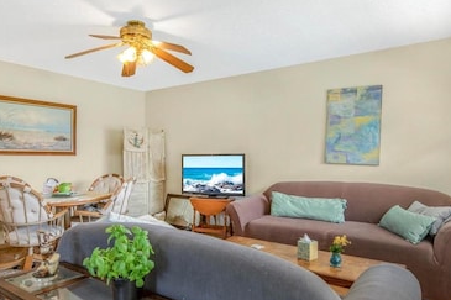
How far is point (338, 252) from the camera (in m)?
2.364
